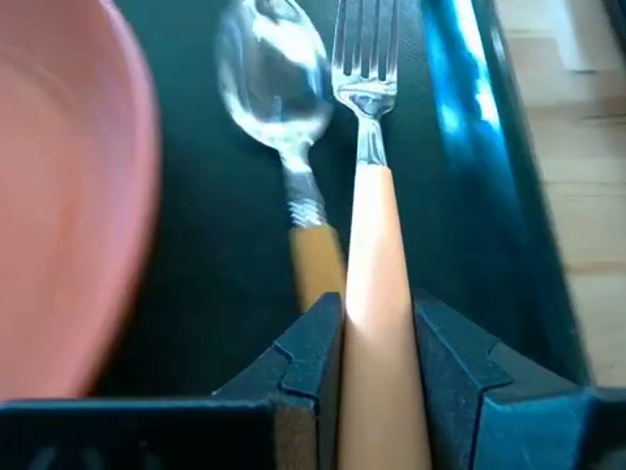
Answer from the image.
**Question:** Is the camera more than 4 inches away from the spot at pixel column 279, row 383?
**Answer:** no

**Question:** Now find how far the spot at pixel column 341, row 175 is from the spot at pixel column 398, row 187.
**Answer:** 0.8 inches

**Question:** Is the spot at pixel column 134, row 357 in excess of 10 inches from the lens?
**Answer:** no

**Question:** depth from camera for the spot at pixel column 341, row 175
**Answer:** 6.1 inches

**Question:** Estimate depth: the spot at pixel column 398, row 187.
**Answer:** 6.1 inches

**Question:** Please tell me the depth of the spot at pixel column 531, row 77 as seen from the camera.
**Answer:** 7.0 inches

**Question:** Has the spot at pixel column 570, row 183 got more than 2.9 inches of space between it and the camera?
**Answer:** yes

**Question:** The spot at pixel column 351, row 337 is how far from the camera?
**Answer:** 3.4 inches

